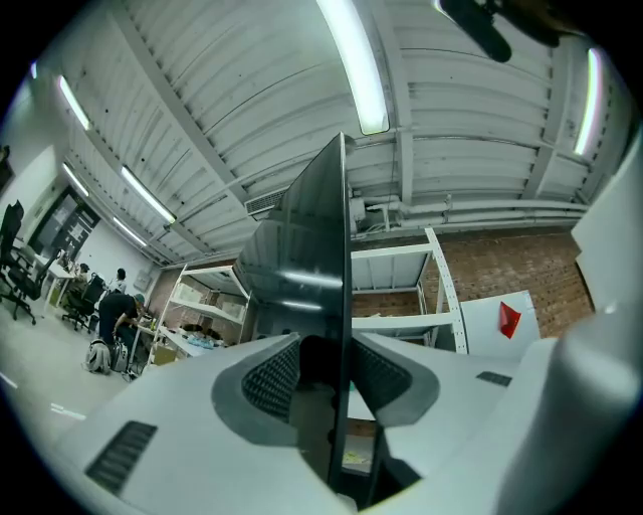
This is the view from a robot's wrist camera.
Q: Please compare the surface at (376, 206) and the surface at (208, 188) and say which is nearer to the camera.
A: The surface at (376, 206).
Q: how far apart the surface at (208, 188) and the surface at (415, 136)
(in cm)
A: Around 260 centimeters.
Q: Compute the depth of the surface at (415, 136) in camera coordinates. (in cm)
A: Around 105 centimeters.
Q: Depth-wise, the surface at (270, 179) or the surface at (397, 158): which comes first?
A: The surface at (397, 158).
